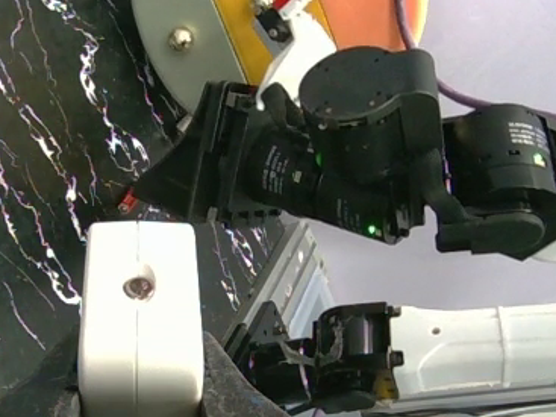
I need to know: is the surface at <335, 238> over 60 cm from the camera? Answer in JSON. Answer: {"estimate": true}
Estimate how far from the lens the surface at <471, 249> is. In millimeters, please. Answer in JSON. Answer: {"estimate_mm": 408}
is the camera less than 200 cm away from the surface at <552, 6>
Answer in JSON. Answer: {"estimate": true}
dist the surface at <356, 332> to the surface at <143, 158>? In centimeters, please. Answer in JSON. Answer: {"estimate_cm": 24.2}
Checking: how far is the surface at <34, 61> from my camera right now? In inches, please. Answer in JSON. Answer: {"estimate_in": 18.6}
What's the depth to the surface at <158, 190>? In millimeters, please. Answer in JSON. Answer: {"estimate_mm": 492}
